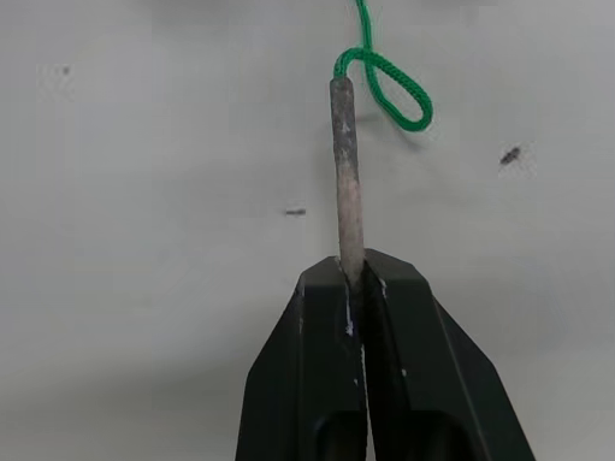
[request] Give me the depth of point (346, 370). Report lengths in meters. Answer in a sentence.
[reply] Point (346, 370) is at a depth of 0.062 m.
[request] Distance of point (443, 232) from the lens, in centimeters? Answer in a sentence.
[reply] Along the camera's viewing axis, point (443, 232) is 11.2 cm out.
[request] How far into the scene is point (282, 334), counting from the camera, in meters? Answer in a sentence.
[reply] In camera coordinates, point (282, 334) has a depth of 0.074 m.
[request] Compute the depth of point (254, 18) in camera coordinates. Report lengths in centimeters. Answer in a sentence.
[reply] Point (254, 18) lies at roughly 12.2 cm from the camera.
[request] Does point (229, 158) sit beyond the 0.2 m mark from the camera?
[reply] No
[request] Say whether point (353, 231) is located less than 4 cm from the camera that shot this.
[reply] No
